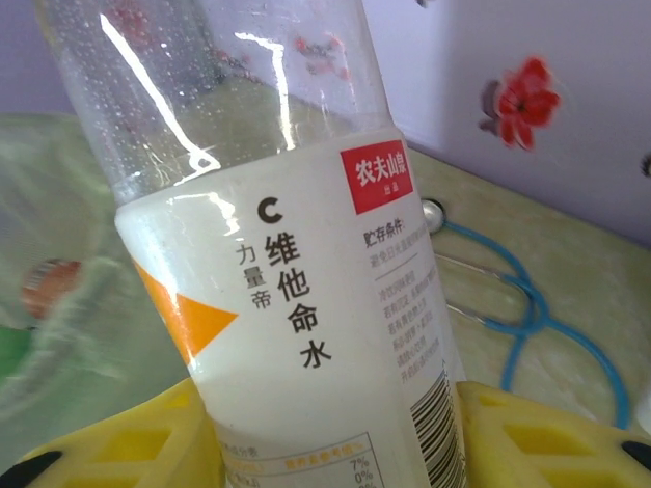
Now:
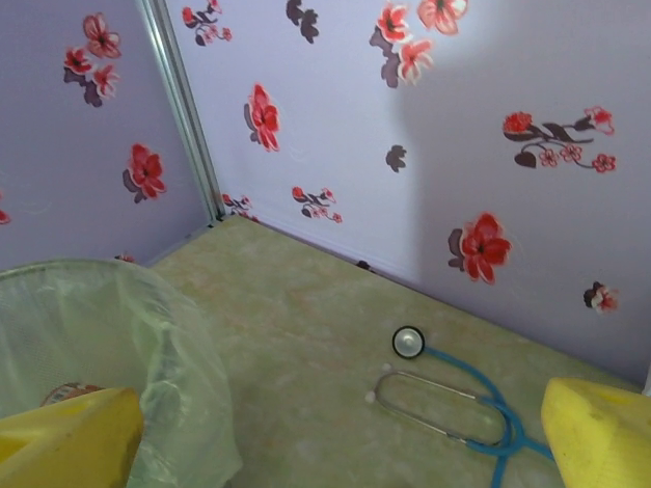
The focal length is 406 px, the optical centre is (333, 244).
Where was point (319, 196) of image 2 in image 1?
[325, 47]
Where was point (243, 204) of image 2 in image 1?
[244, 63]
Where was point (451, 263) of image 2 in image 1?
[482, 125]
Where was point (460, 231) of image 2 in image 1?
[496, 82]
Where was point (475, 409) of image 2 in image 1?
[496, 288]
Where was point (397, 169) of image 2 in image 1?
[423, 2]
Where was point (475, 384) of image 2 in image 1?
[498, 262]
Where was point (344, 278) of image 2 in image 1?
hidden
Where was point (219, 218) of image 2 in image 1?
[220, 81]
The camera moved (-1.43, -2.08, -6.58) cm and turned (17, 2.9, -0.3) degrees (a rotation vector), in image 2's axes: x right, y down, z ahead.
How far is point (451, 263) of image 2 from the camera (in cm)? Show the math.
Match in image 1: (482, 125)
Lens distortion: small
With the camera's turn undone = (482, 125) rotated by (-17, -2.9, 0.3) degrees = (454, 250)
Shift in y = 250 - 263 = -13 px
Pixels from centre = 250 - 244 = 6 px
Depth = (focal length * move down - pixels from centre * move ahead) / shift = (406 * (-2.08) - 6 * (-6.58)) / (-13) = (-844.48 - (-39.48)) / (-13) = -805 / (-13) = 61.9 cm
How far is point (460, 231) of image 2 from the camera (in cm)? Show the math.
Match in image 1: (496, 82)
Lens distortion: small
With the camera's turn undone = (496, 82) rotated by (-17, -2.9, 0.3) degrees = (463, 213)
Shift in y = 213 - 231 = -18 px
Pixels from centre = 213 - 244 = -31 px
Depth = (focal length * move down - pixels from centre * move ahead) / shift = (406 * (-2.08) - (-31) * (-6.58)) / (-18) = (-844.48 - 203.98) / (-18) = -1048.46 / (-18) = 58.2 cm
